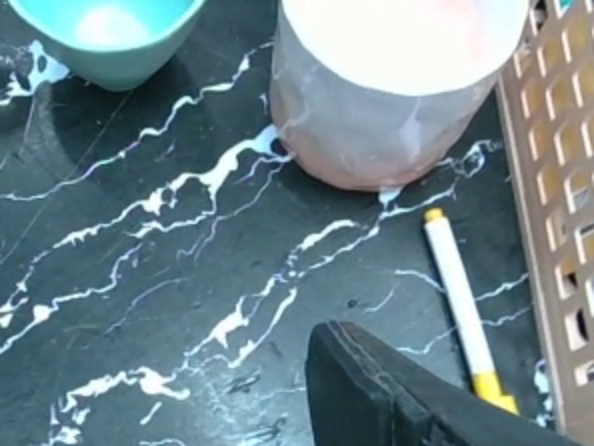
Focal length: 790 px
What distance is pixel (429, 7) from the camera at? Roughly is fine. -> About 31 centimetres from the camera.
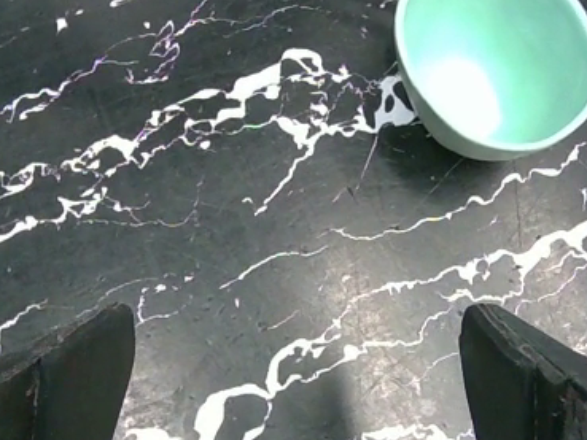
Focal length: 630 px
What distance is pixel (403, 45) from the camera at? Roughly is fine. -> About 26 centimetres from the camera.
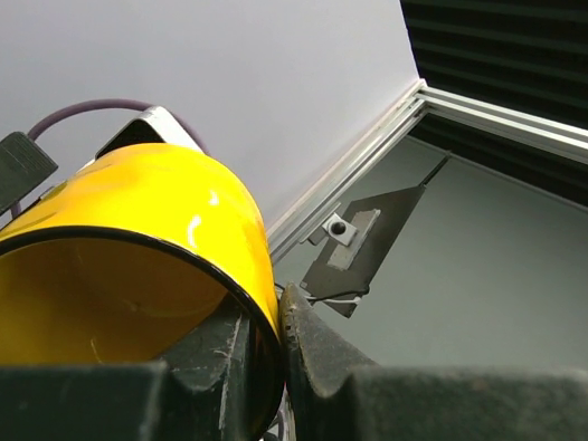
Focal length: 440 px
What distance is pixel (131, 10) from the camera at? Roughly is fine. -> About 47 centimetres from the camera.
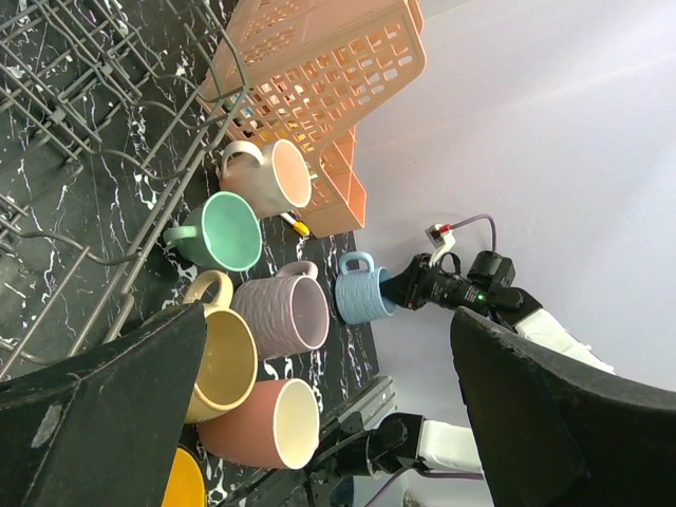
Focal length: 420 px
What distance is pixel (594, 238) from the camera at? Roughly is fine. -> About 73 centimetres from the camera.
